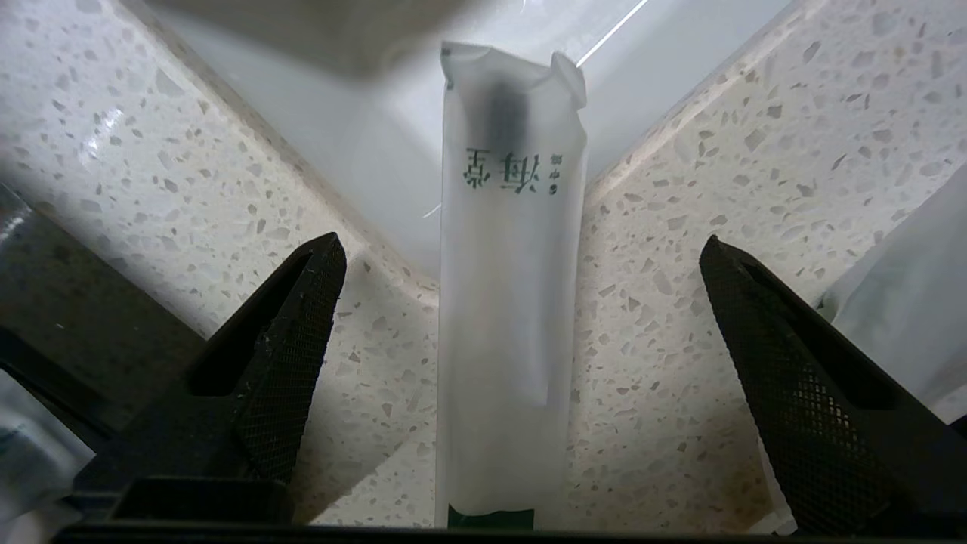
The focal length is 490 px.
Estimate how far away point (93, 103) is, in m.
0.127
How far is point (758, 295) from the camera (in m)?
0.101
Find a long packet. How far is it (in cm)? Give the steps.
Position in the image: (511, 302)
Endpoints: (439, 285), (574, 287)
Size in the image = √((574 − 439)² + (287 − 285)²) = 135 px
Real size ≈ 3.6 cm
Depth = focal length × real size ÷ size in the image = 490 × 3.6 ÷ 135 = 13.1 cm
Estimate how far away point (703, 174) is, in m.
0.127
